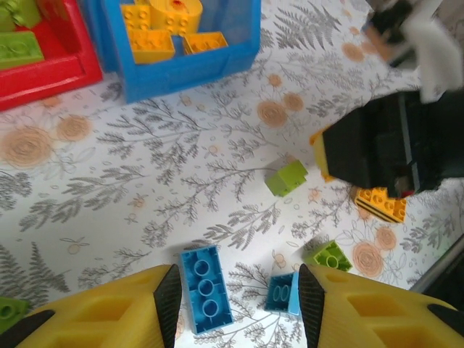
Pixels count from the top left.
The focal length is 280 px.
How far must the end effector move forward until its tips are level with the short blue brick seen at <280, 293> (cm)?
The approach depth from the fingertips to the short blue brick seen at <280, 293> is about 10.1 centimeters.
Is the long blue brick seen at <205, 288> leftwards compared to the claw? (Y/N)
Y
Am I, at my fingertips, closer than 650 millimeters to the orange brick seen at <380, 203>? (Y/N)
Y
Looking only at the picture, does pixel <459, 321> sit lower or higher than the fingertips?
Pixel <459, 321> is lower in the picture.
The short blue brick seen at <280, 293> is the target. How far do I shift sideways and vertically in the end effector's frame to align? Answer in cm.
The sideways and vertical offset from the gripper's axis to the short blue brick seen at <280, 293> is 3.7 centimeters to the right and 12.3 centimeters down.
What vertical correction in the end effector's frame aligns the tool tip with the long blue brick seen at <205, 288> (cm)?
The up/down offset of the long blue brick seen at <205, 288> from the tool axis, in gripper coordinates, is 11.6 centimeters down.
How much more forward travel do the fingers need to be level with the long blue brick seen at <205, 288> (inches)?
The forward offset of the long blue brick seen at <205, 288> from the gripper's fingertips along the gripper's axis is 3.9 inches.
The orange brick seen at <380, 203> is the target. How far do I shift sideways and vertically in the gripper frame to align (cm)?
The in-plane displacement from the gripper axis to the orange brick seen at <380, 203> amounts to 16.4 centimeters to the right and 9.7 centimeters down.
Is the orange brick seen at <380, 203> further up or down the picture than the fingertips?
In the picture, the orange brick seen at <380, 203> appears further up.
